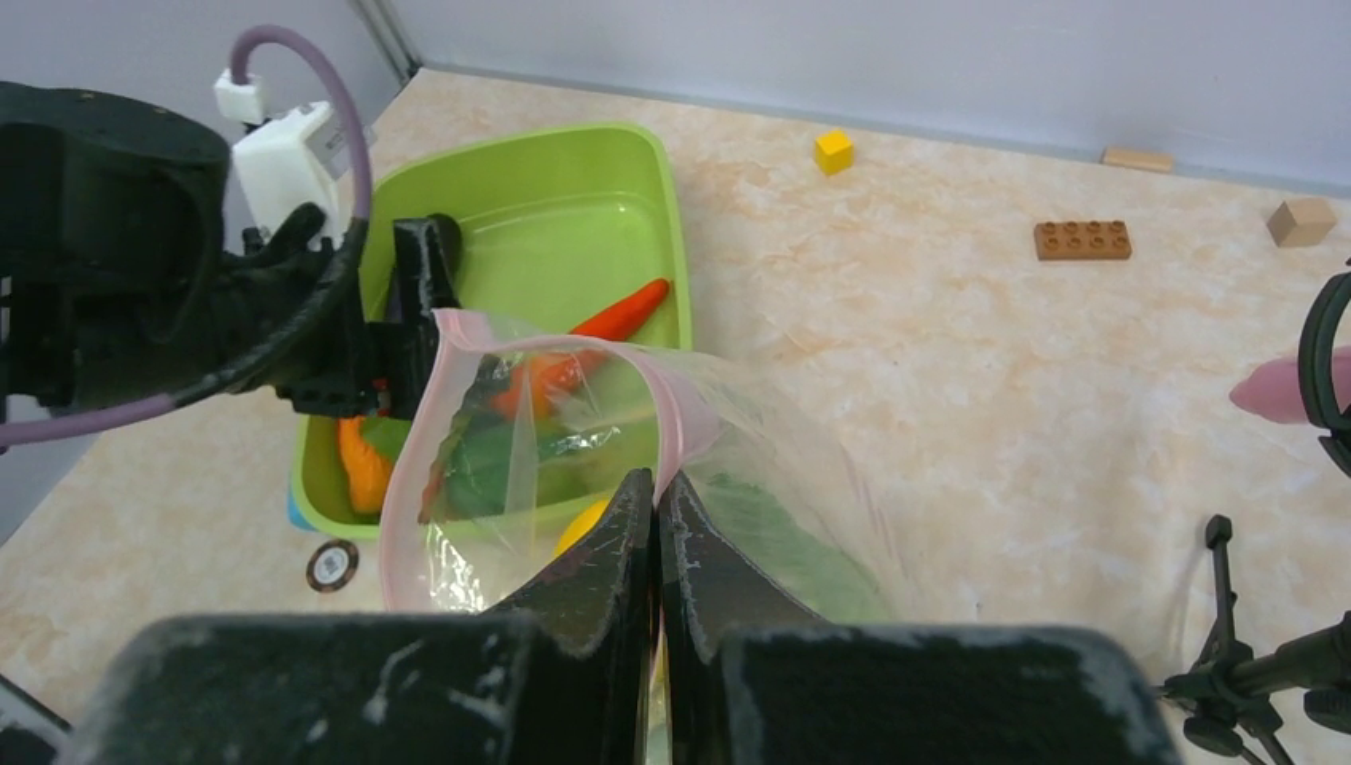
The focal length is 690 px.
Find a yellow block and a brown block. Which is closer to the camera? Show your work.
Yellow block: pixel (832, 144), depth ~ 60.7 cm
Brown block: pixel (1076, 239), depth ~ 53.0 cm
Comparison: 53.0 < 60.7
Closer: brown block
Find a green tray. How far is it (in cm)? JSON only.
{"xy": [555, 195], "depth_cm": 61.4}
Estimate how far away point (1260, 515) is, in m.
0.416
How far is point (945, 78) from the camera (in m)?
0.600
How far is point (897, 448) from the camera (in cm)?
47.8
